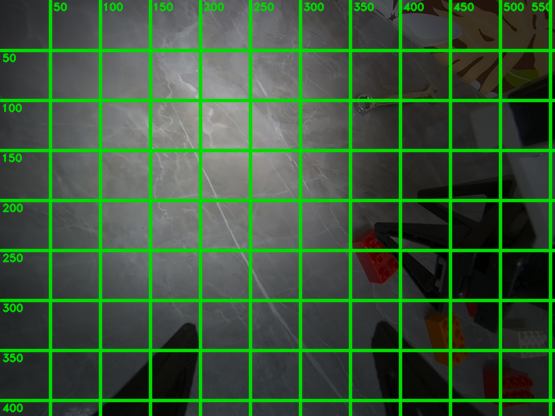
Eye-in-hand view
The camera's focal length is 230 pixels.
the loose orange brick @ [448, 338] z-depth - 270 millimeters
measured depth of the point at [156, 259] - 194 millimeters
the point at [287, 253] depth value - 234 millimeters
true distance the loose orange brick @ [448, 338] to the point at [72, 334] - 365 millimeters
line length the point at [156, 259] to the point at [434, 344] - 320 millimeters
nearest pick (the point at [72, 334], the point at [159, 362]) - The point at [159, 362]
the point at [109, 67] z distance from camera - 207 millimeters
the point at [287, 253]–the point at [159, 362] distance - 167 millimeters
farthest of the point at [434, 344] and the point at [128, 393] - The point at [434, 344]
